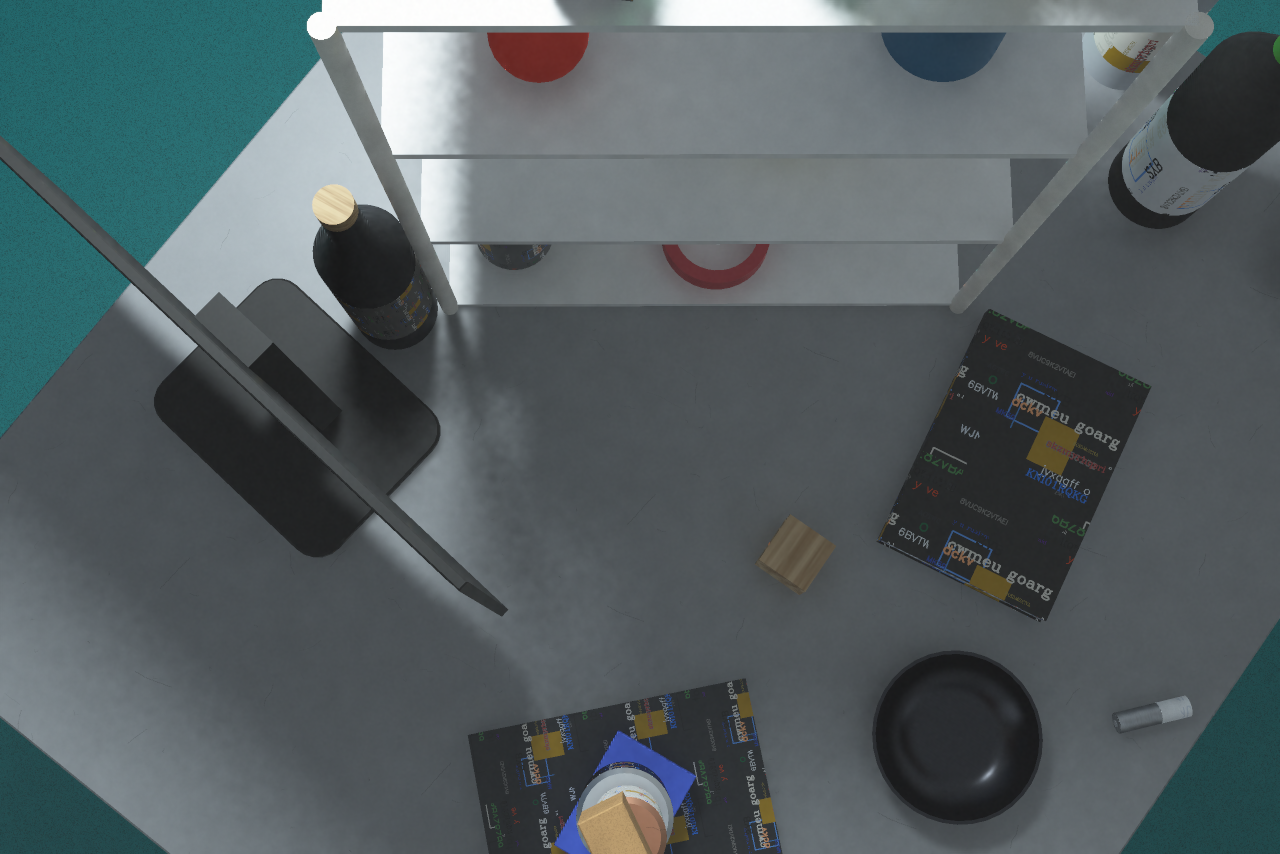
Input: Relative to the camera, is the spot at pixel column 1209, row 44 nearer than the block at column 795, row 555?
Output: nope
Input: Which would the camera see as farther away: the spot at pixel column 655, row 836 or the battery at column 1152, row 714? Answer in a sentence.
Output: The battery at column 1152, row 714 sits farther back.
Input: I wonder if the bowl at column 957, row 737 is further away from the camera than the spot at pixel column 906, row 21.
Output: yep
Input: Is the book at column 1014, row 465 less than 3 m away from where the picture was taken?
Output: yep
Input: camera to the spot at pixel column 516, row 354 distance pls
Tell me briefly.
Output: Roughly 1.37 m from the viewpoint.
